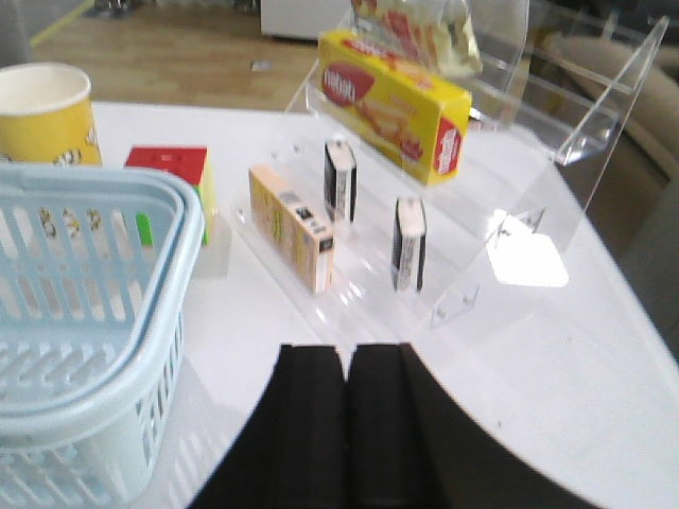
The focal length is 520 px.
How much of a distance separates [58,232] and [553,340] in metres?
0.484

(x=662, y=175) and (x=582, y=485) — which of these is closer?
(x=582, y=485)

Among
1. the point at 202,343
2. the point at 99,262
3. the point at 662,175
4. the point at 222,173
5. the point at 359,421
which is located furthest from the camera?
the point at 662,175

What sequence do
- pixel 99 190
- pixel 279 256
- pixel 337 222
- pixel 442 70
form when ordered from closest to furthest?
pixel 99 190 < pixel 442 70 < pixel 337 222 < pixel 279 256

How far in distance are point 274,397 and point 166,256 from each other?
26.9cm

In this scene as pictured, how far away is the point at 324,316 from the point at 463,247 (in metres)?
0.214

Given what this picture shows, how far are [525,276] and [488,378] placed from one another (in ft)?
0.528

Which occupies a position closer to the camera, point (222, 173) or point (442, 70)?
point (442, 70)

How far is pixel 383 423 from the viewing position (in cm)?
8.9

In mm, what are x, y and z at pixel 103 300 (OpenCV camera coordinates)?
(-213, 53, 481)

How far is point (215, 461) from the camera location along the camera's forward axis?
0.429m

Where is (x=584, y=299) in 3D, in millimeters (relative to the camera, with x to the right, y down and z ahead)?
(283, 65, 600)

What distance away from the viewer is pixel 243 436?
83mm

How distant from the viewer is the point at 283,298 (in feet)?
1.870

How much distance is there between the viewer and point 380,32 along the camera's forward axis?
0.525 m

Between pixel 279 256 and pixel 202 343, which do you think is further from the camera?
pixel 279 256

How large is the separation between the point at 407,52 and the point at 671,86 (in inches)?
41.16

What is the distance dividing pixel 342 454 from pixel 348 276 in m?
0.521

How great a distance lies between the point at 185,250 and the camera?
349 millimetres

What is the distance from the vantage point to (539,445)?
46.0cm

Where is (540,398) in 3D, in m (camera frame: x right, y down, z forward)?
(0.193, 0.147, 0.497)

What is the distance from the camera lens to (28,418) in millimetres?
249

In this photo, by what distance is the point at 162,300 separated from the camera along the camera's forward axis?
311 mm
